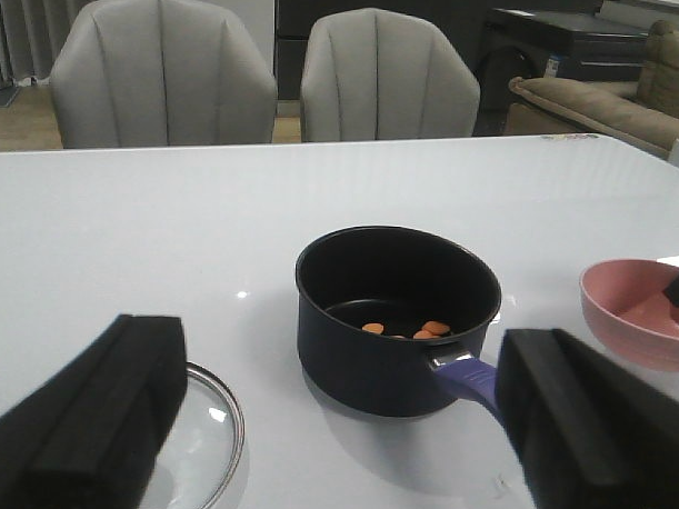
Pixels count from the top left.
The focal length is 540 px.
Distance (the spot at (12,399), the spot at (657,205)) (centimetres):
87.2
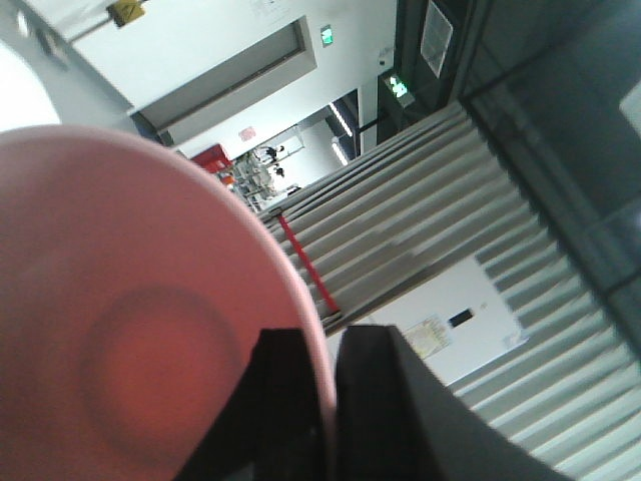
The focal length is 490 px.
Distance (the spot at (133,310), the spot at (550,361)) (centimetres):
317.7
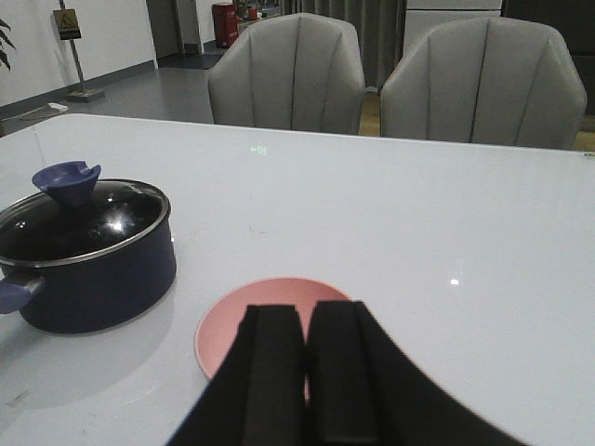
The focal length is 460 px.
Distance (the spot at (336,262), the spot at (292,235)) (centimetres):
8.2
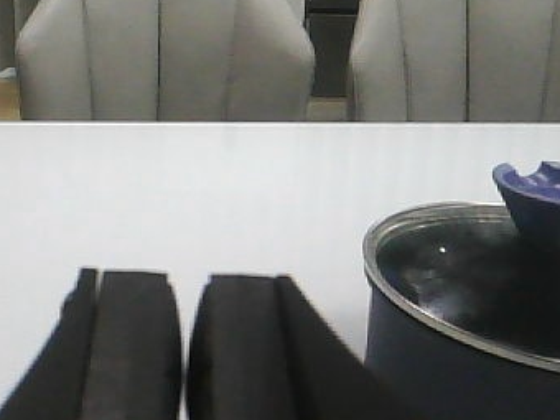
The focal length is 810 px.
Distance (the spot at (119,117), the spot at (496,210)) (centimetres):
97.4
